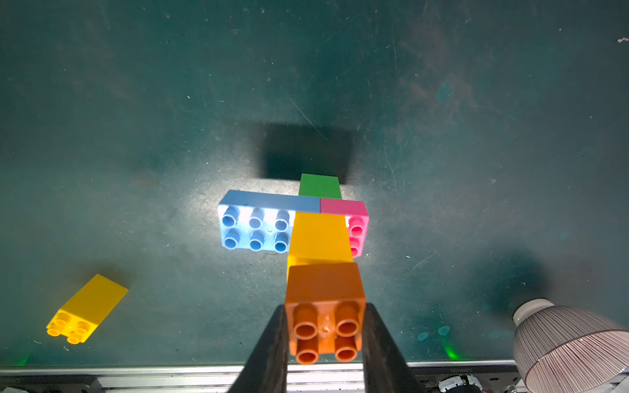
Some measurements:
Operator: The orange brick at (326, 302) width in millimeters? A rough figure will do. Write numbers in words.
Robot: Thirty millimetres
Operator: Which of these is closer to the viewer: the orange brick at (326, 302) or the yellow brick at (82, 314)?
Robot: The orange brick
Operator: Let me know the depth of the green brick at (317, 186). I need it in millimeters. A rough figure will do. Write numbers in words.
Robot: One hundred seventy millimetres
